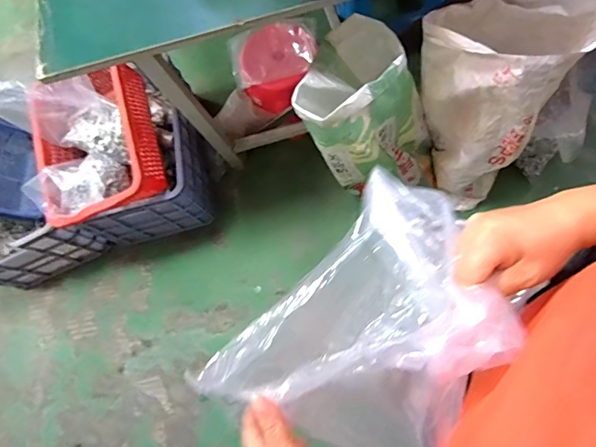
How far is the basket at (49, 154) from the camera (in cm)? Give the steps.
Edge pixels: (91, 72), (123, 206)
True size ≈ 37.9 cm
Apparent size = √((123 − 91)² + (206 − 72)²) = 138 px
Focal length ≈ 420 px
Distance from the camera = focal length × true size / apparent size = 420 × 37.9 / 138 = 115.3 cm
